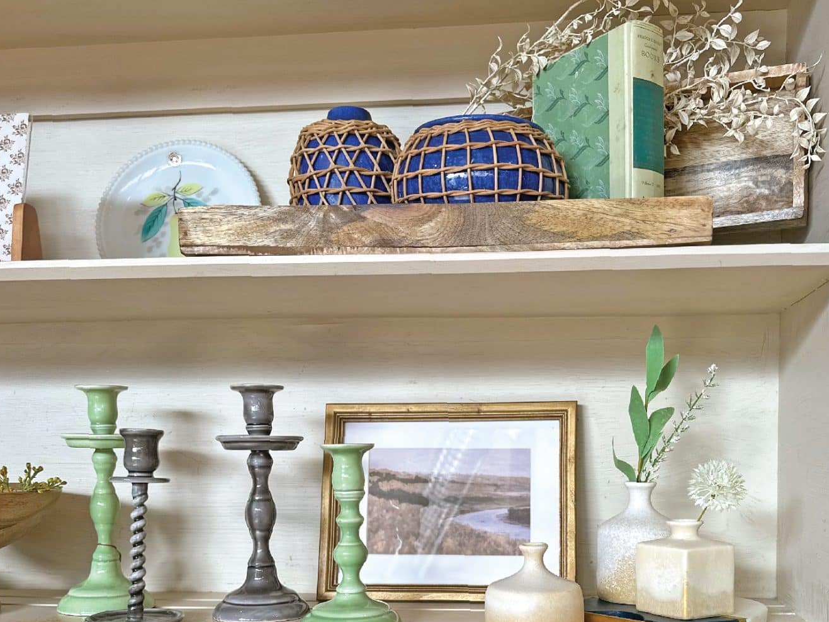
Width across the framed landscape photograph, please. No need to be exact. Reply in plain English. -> Around 0.3 meters, I'd say.
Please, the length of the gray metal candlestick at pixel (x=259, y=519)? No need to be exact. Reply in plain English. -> Roughly 0.2 meters at its longest.
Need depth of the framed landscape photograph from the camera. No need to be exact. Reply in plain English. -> Estimated at 1.4 meters.
